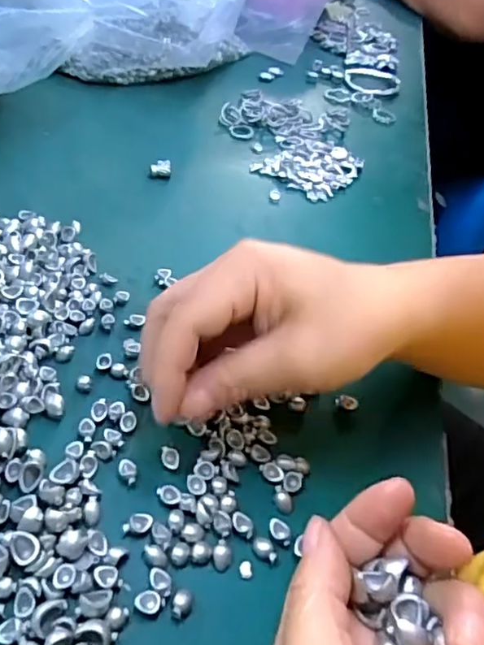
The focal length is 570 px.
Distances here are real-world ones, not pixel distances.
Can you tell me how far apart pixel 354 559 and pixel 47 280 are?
205 mm

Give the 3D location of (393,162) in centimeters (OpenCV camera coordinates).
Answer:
(12.9, -14.1, 49.7)

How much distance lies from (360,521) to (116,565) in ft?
0.31

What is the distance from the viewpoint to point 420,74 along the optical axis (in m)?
0.63

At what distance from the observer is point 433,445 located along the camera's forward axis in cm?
31.5

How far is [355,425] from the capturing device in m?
0.31

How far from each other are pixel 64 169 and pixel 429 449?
302 mm

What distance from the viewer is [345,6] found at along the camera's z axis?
0.77 meters

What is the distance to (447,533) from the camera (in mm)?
215

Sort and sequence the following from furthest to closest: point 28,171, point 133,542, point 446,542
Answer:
point 28,171, point 133,542, point 446,542

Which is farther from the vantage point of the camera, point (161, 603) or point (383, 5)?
point (383, 5)

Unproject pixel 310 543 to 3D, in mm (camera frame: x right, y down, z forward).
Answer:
(21, 73, 215)

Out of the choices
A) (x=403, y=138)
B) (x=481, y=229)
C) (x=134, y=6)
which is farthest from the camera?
(x=481, y=229)

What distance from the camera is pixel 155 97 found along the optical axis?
20.14 inches

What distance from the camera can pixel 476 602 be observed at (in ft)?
0.68

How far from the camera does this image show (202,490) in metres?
0.26

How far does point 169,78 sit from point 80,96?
93mm

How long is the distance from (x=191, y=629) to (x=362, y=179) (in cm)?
35.4

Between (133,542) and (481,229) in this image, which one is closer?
(133,542)

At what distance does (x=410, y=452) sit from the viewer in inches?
12.21

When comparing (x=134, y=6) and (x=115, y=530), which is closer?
(x=115, y=530)

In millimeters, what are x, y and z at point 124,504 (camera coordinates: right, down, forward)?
(-52, 76, 254)

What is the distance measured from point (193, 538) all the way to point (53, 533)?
0.185 feet
